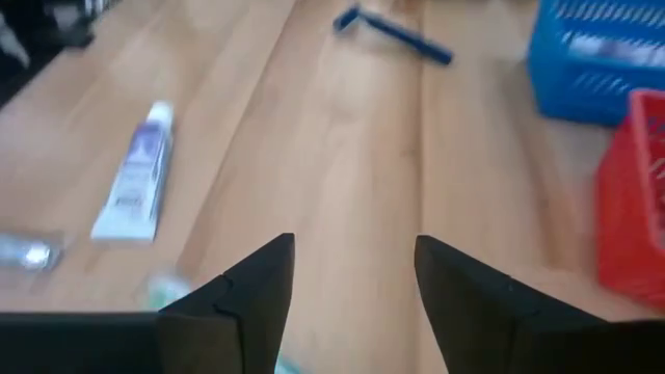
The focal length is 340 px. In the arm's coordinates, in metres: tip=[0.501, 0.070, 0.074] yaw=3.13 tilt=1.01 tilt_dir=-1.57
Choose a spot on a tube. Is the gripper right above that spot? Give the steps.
Tube: pixel (136, 187)
Going straight down, the gripper lands at: (351, 319)
Error right in the image: about -0.133 m
Error up in the image: about 0.076 m
Image right, in the arm's axes = (cos(yaw), sin(yaw)) = (cos(3.13), sin(3.13)) = (-1.000, 0.012)
Image up, in the arm's axes = (-sin(yaw), cos(yaw)) = (-0.012, -1.000)
Move = error right * image right + error up * image up = -0.133 * (-1.000, 0.012) + 0.076 * (-0.012, -1.000) = (0.132, -0.078) m
Target = tip + move = (0.501, 0.070) + (0.132, -0.078) = (0.633, -0.008) m
Length of the move = sqrt(0.132^2 + (-0.078)^2) = 0.153 m
Lined up (within 0.02 m)? 0.153 >= 0.02, so no
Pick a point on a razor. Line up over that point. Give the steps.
Razor: pixel (395, 30)
Going straight down, the gripper lands at: (351, 319)
Error right in the image: about 0.047 m
Error up in the image: about 0.249 m
Image right, in the arm's axes = (cos(yaw), sin(yaw)) = (cos(3.13), sin(3.13)) = (-1.000, 0.012)
Image up, in the arm's axes = (-sin(yaw), cos(yaw)) = (-0.012, -1.000)
Move = error right * image right + error up * image up = 0.047 * (-1.000, 0.012) + 0.249 * (-0.012, -1.000) = (-0.050, -0.248) m
Target = tip + move = (0.501, 0.070) + (-0.050, -0.248) = (0.451, -0.178) m
Length of the move = sqrt((-0.050)^2 + (-0.248)^2) = 0.253 m
Lined up before the move (within 0.02 m)? 0.253 >= 0.02, so no
